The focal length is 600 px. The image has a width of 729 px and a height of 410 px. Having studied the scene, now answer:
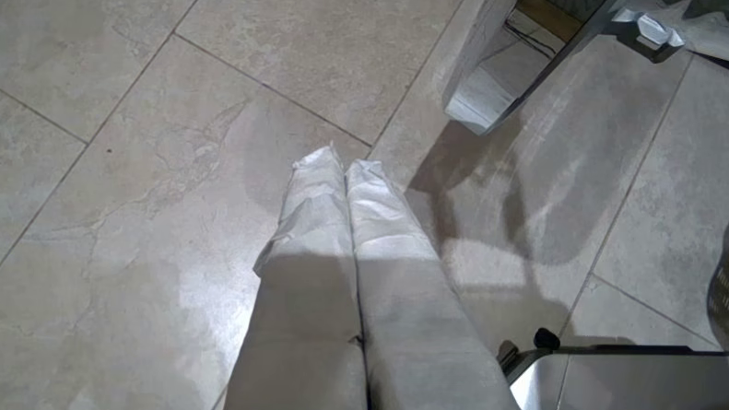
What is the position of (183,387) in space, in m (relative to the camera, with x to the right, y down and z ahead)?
(-0.224, 0.226, 0.717)

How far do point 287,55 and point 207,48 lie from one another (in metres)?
0.114

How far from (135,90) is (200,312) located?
0.324 meters

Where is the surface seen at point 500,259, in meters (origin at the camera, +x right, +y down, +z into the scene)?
(0.176, 0.072, 0.825)

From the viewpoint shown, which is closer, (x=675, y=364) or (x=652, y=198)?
(x=675, y=364)

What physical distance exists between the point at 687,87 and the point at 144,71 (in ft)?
2.575

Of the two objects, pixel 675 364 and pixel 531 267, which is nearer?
pixel 675 364

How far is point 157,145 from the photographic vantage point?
2.593ft

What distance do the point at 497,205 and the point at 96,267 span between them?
0.539 metres

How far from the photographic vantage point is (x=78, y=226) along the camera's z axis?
2.445 feet

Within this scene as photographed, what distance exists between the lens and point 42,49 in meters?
0.799

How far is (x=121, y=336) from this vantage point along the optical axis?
71.9 cm

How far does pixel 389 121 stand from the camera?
849mm

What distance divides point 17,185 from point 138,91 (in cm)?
20.7

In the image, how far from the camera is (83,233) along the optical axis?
0.743 metres

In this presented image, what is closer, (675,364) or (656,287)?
(675,364)

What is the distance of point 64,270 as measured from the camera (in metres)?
0.727

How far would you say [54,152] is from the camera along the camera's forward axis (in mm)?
764

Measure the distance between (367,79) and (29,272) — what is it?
52.4 centimetres

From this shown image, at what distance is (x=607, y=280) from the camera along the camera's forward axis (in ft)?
2.755

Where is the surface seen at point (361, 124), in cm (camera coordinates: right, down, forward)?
(-0.8, -11.2, 84.2)
